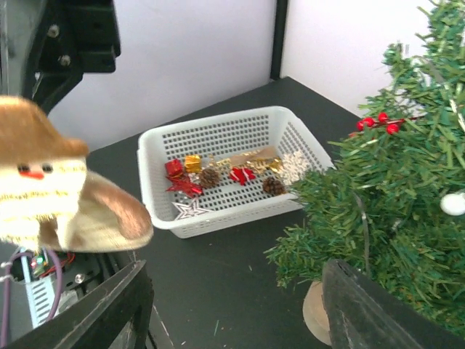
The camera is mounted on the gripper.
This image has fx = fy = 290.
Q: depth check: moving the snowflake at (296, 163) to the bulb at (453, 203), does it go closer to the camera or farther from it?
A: closer
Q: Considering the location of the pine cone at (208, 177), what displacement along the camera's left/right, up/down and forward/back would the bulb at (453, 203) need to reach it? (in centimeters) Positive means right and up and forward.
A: [-19.9, 1.4, 41.6]
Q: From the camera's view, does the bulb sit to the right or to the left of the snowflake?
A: right
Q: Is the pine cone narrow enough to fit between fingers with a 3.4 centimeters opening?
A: no
